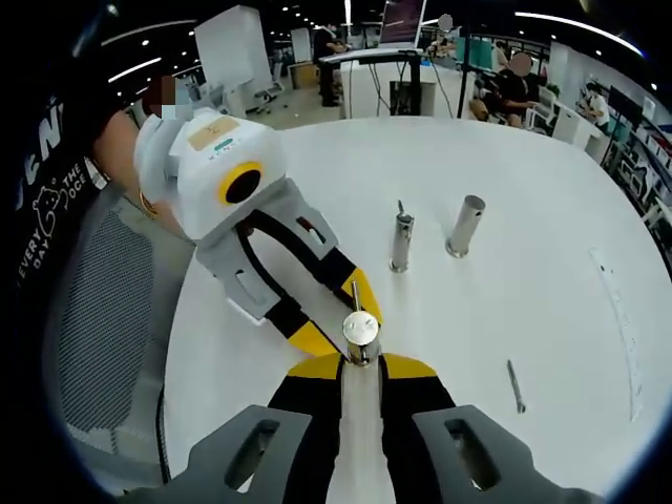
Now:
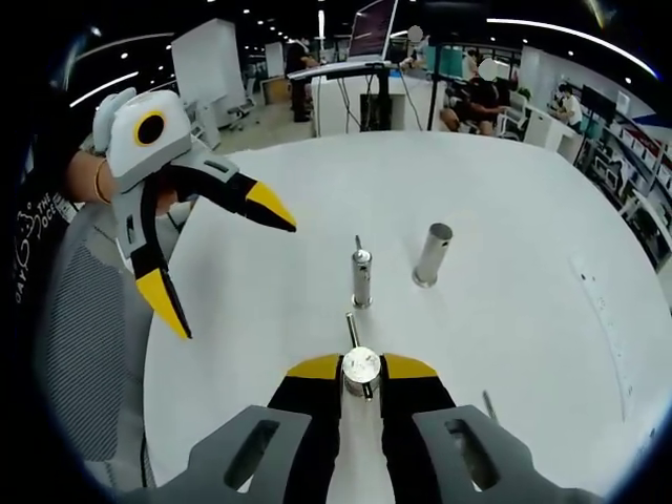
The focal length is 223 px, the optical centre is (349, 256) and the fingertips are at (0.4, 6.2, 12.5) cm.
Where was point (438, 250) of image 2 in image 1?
[471, 220]
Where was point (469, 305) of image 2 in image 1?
[497, 278]
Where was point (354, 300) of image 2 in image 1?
[391, 263]
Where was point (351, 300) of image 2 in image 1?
[389, 263]
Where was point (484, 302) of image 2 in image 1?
[510, 278]
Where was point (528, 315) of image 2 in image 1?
[550, 296]
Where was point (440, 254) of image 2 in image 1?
[473, 225]
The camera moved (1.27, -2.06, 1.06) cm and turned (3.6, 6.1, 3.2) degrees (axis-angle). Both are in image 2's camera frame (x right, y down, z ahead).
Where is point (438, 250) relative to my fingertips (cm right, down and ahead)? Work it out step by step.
Match in image 1: (471, 220)
Lens distortion: too large to triangulate
Depth by eye ~ 16.9 cm
Right of the camera ~ 7.1 cm
Down from the camera ~ -0.5 cm
Offset = (right, down, depth) - fingertips = (7.1, -0.5, 16.9) - (0.4, 6.2, 12.5) = (6.7, -6.7, 4.4) cm
If I closed now, would that point be between the fingertips? no
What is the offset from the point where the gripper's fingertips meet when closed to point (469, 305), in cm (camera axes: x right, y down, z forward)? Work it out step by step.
Match in image 1: (497, 278)
Lens distortion: too large to triangulate
Depth by eye ~ 19.0 cm
Right of the camera ~ 11.6 cm
Down from the camera ~ 4.7 cm
Offset = (right, down, depth) - fingertips = (11.6, 4.7, 19.0) - (0.4, 6.2, 12.5) = (11.2, -1.5, 6.5) cm
If I closed now, would that point be between the fingertips? no
